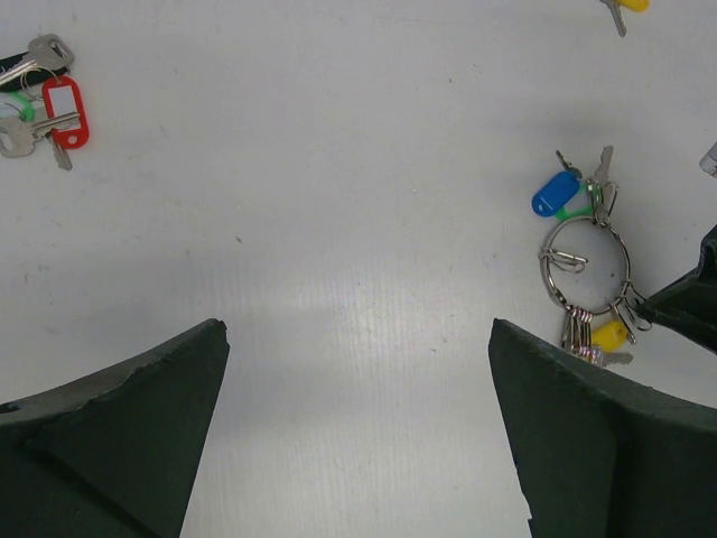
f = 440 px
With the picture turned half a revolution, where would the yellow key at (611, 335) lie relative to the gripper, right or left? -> left
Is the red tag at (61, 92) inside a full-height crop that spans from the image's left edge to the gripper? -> yes
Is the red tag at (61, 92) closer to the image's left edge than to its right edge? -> yes
